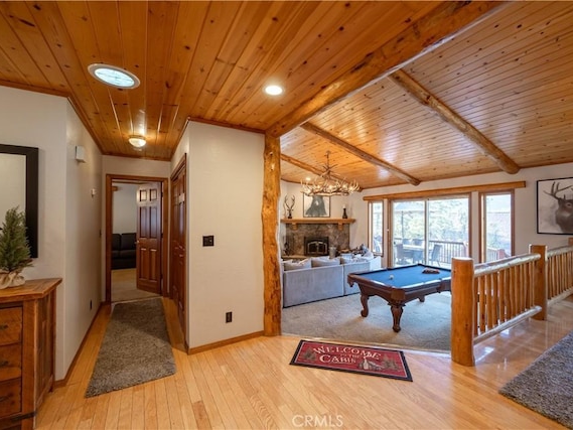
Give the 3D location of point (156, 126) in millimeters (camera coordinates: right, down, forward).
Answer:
(-1482, -1018, 3194)

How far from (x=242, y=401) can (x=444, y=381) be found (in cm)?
168

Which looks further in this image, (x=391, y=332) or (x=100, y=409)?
(x=391, y=332)

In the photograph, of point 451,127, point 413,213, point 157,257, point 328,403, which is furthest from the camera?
point 413,213

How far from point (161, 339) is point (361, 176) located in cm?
603

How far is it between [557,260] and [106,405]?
5.85 m

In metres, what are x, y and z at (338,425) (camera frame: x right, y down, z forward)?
(0.35, 1.41, 1.79)

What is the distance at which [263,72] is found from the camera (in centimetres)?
202

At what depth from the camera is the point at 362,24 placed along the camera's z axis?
155cm

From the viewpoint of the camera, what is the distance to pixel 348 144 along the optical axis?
547 centimetres

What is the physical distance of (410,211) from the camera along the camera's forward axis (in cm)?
723

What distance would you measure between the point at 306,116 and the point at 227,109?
0.78m

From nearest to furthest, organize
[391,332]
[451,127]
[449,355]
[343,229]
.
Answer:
[449,355]
[391,332]
[451,127]
[343,229]

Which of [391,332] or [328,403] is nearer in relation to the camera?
[328,403]

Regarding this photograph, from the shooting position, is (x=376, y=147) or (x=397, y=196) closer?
(x=376, y=147)

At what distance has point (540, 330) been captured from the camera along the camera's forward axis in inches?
123

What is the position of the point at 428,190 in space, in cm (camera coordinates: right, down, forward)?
(351, -60, 650)

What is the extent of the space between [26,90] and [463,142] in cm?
561

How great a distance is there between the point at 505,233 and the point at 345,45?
225 inches

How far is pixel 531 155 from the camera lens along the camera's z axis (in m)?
4.53

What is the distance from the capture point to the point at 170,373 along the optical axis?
2.49 meters

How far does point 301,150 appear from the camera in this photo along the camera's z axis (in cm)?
620

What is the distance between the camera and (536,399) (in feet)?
6.32
